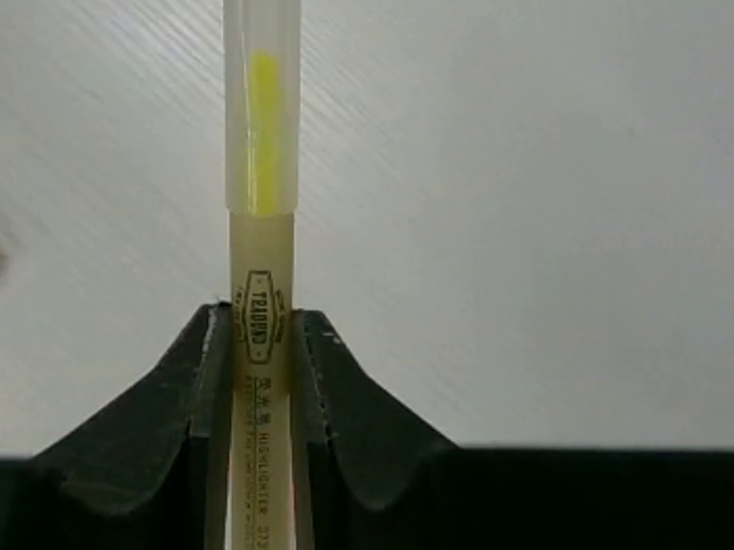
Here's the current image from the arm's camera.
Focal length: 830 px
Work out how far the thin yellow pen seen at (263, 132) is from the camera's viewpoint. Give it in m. It's 0.132 metres away.
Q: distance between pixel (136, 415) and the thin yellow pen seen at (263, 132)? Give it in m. Close to 0.057 metres.
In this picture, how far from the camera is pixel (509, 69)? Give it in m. I'd say 0.284 metres.
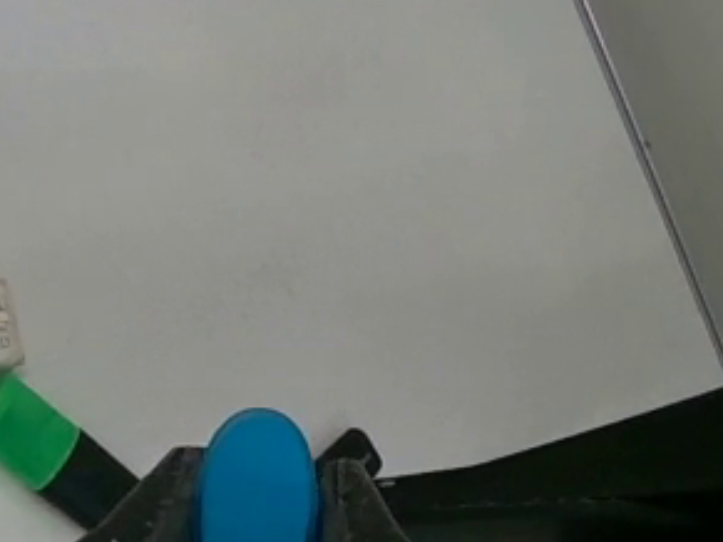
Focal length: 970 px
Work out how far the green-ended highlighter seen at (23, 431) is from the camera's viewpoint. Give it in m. It's 0.307 metres away.
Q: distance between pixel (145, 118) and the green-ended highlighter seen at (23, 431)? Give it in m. Close to 0.158 metres.
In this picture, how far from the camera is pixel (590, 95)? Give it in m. I'd say 0.727 metres.
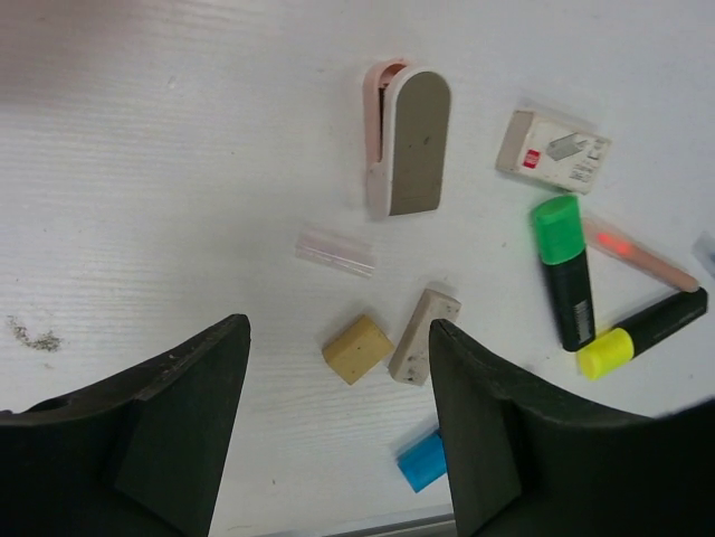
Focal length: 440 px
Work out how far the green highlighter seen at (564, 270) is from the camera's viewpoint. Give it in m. It's 0.247 metres away.
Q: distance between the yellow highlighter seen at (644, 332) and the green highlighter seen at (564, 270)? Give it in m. Close to 0.095 metres.
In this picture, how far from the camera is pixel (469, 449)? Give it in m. I'd say 0.097 metres.
